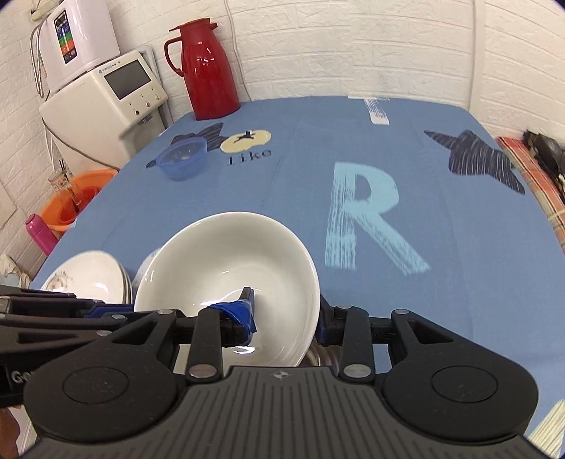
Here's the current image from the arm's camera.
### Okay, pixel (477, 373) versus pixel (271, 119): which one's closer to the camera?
pixel (477, 373)

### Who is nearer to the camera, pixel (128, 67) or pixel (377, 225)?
pixel (377, 225)

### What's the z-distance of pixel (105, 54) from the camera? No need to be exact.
approximately 520 mm

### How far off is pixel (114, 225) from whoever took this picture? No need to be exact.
approximately 390 mm

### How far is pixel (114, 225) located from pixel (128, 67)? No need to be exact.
approximately 560 mm

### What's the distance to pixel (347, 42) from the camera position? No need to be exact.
approximately 551 mm

